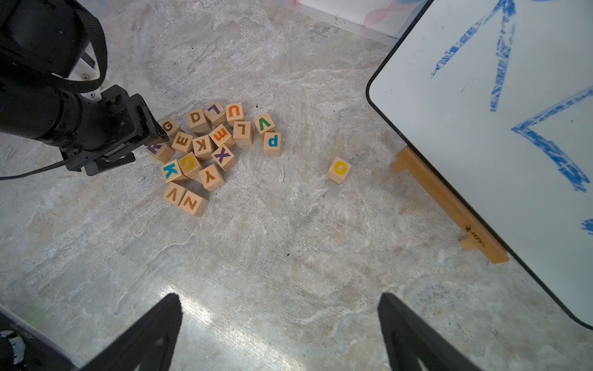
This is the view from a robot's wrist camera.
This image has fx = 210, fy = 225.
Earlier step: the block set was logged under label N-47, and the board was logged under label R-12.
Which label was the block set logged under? N-47
Tell me the depth offset from the white board seen at (481, 128) to the surface at (447, 300). A rough figure will do. Answer in a sentence. My estimate is 69 mm.
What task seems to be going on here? Robot arms seem to be picking up or arranging small wooden letter blocks near a white board.
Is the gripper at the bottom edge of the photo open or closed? It is open.
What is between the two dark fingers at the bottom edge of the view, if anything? Nothing is held between them; only the grey surface shows.
